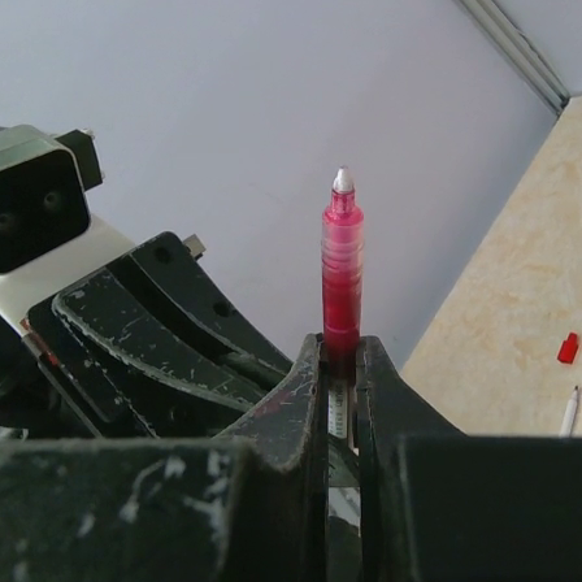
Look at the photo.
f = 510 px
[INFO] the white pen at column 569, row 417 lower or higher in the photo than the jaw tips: lower
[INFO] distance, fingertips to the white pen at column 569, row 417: 16.7 in
